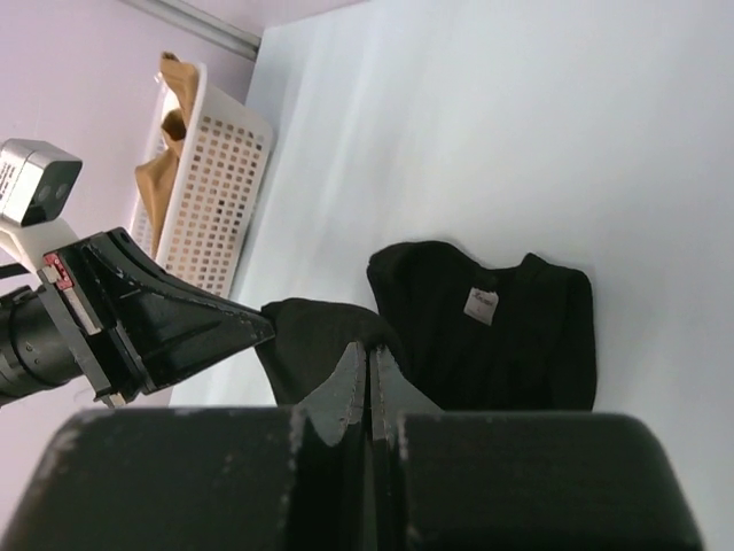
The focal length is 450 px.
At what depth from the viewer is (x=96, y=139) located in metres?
0.64

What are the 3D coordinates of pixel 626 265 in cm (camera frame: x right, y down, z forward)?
(12.3, -0.6, 21.5)

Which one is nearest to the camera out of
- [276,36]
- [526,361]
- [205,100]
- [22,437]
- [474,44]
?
[526,361]

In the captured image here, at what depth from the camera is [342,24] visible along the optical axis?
45.1cm

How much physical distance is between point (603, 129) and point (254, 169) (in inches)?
15.87

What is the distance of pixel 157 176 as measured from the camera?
0.61 metres

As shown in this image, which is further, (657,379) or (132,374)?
(132,374)

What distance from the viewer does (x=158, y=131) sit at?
656mm

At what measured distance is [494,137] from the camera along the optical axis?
0.28 meters

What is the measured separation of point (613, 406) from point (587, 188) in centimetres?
11.1

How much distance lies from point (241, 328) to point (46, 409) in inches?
25.65

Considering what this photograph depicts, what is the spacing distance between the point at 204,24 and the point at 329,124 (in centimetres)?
35.7

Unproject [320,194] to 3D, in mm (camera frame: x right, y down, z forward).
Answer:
(-51, -83, 444)

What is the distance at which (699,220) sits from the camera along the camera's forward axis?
0.19 meters

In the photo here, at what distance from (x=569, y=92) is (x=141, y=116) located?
0.62 meters

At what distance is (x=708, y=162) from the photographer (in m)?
0.19

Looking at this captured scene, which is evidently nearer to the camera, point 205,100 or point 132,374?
point 132,374

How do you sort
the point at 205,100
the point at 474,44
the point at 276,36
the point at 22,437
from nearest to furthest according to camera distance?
the point at 474,44 → the point at 205,100 → the point at 276,36 → the point at 22,437

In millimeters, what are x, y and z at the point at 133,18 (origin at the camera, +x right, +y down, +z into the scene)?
(-328, -357, 609)

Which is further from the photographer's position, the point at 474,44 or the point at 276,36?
the point at 276,36

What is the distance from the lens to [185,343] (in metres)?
0.29

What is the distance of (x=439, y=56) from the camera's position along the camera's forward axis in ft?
1.09

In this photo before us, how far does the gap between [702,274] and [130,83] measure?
0.71m
